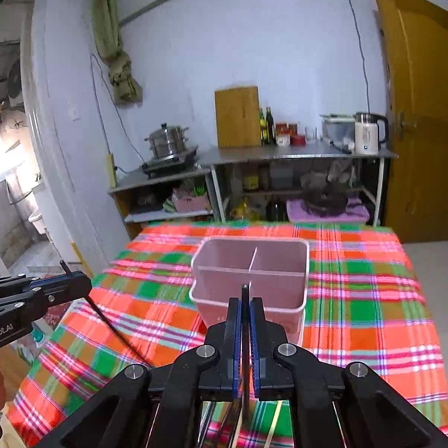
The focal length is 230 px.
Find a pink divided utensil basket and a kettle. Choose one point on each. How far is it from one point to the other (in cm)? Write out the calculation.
Pink divided utensil basket: at (286, 257), depth ≈ 32.1 cm
Kettle: at (367, 142), depth ≈ 105.9 cm
Difference in the image plane ≈ 88.2 cm
Depth difference = 105.9 - 32.1 = 73.8 cm
Distance = √(difference in the image plane² + depth difference²) = √(88.2² + 73.8²) = 115.0 cm
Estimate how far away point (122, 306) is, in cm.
43.4
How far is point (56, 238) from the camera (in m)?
1.594
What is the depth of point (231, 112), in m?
1.435
